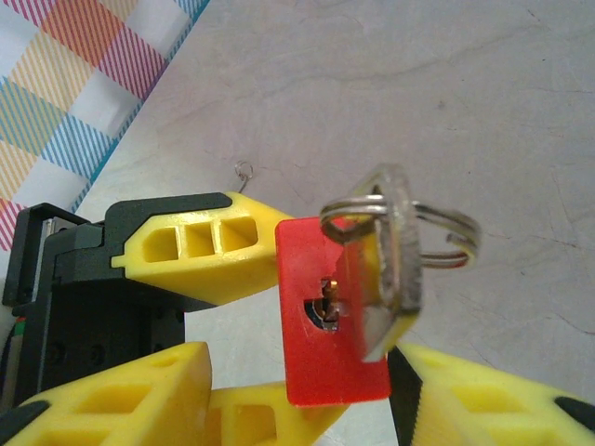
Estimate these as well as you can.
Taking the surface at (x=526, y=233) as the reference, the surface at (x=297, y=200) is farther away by 11.8 centimetres.
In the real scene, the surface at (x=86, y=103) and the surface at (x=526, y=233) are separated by 65.5 centimetres, point to point.
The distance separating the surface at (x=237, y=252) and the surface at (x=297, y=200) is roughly 25.7 centimetres.
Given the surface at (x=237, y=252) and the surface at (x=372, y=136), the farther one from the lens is the surface at (x=372, y=136).
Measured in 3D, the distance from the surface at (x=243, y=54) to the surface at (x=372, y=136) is 26.9 centimetres.
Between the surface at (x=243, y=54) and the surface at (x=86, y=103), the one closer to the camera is the surface at (x=243, y=54).
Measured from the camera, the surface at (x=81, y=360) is 10.8 centimetres away.
